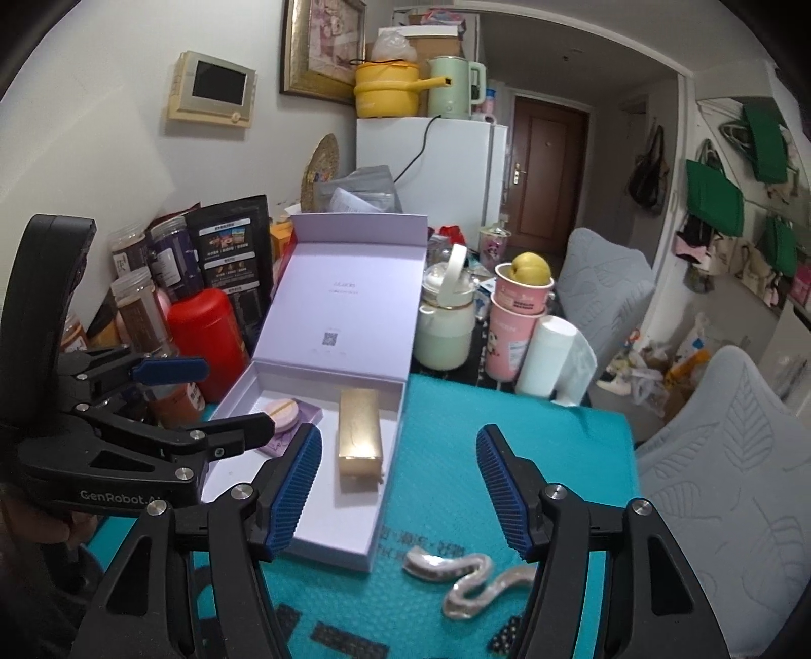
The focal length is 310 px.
**Question:** Do you know how wide the gold box is?
**Answer:** About 4.4 centimeters.

**Question:** How far away from the viewer does the gold box sit?
**Answer:** About 31.0 centimeters.

